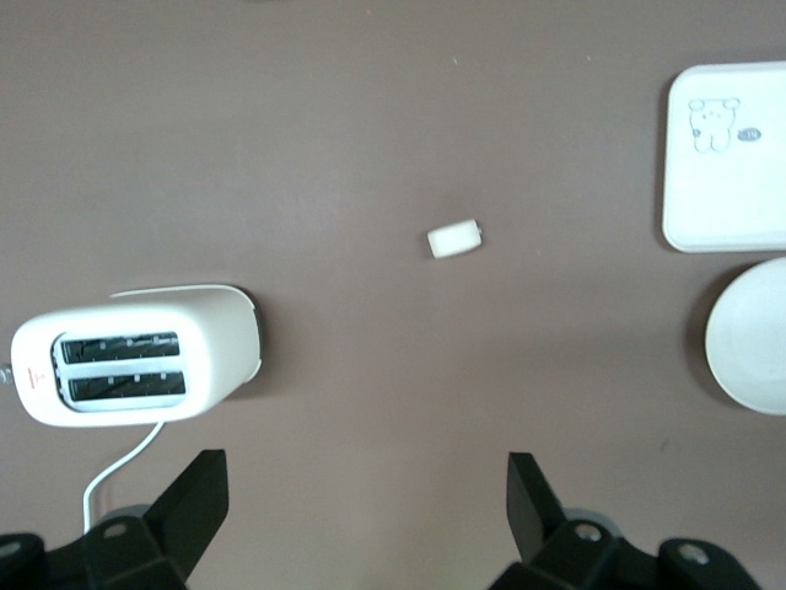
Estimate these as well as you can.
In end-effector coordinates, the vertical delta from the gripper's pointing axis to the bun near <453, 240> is 0.10 m up.
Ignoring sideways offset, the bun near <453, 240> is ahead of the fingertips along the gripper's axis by 0.43 m.
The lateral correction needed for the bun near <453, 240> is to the right.
